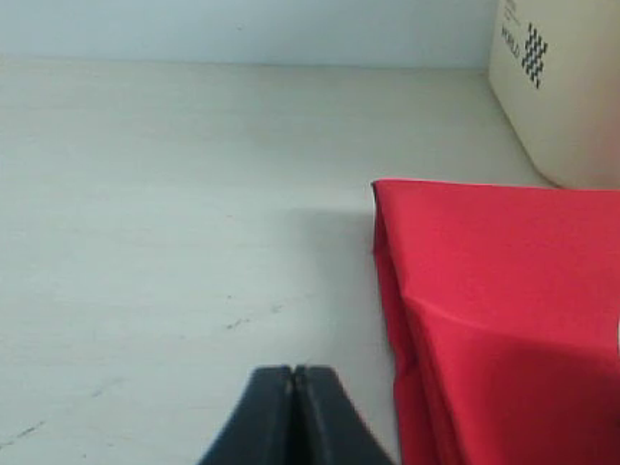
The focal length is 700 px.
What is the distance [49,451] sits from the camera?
0.974 feet

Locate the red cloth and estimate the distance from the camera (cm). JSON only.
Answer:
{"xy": [524, 348], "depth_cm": 32.3}

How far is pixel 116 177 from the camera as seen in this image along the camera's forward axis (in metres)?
0.474

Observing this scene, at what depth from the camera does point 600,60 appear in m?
0.429

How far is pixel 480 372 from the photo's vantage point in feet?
1.011

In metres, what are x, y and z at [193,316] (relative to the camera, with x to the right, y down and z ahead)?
(-0.061, 0.044, 0.368)

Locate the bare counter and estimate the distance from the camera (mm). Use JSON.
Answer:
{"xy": [94, 246], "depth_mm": 412}

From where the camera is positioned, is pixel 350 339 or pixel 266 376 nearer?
pixel 266 376

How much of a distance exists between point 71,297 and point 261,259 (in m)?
0.107

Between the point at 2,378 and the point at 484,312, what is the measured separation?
0.750 feet

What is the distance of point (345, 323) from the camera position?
36.8cm

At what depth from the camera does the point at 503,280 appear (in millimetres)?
358

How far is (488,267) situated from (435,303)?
44 millimetres

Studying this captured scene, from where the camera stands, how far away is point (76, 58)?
0.632m

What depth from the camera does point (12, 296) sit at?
14.73 inches

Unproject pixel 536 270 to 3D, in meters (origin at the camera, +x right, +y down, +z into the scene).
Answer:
(0.116, 0.019, 0.366)

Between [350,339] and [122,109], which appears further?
[122,109]

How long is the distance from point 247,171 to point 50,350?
0.195 m

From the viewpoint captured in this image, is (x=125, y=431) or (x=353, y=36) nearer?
(x=125, y=431)
